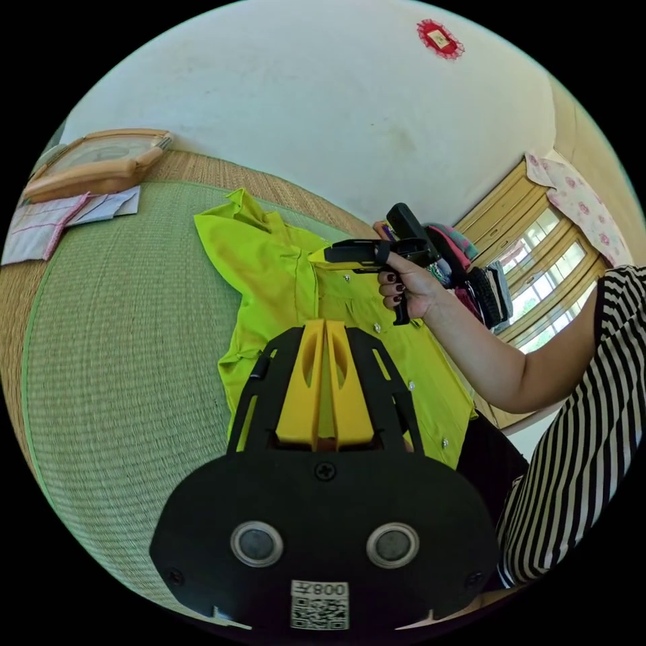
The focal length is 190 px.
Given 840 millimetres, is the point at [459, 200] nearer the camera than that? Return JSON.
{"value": false}
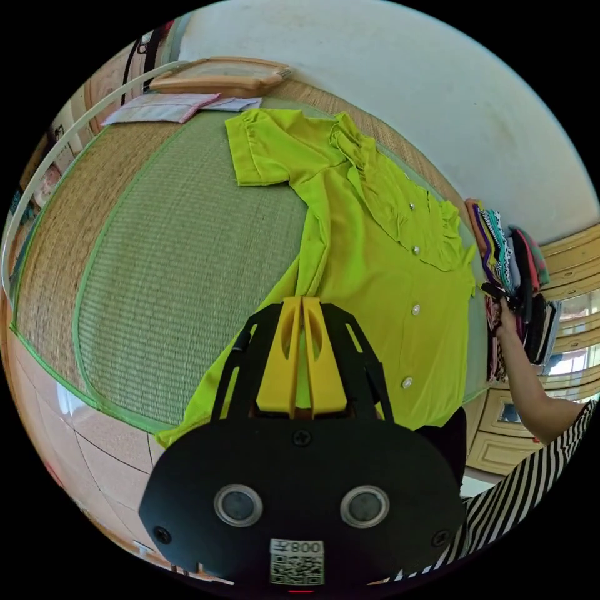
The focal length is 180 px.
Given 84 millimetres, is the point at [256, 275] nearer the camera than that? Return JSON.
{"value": false}
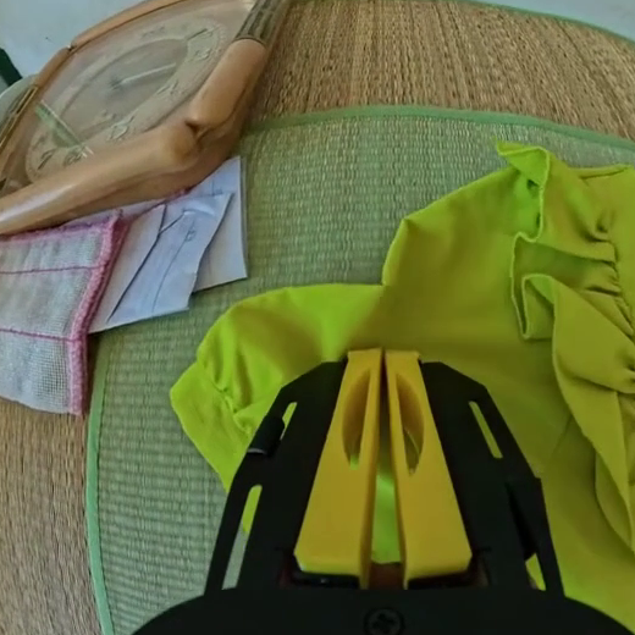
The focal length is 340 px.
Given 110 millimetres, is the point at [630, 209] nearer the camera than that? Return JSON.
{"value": false}
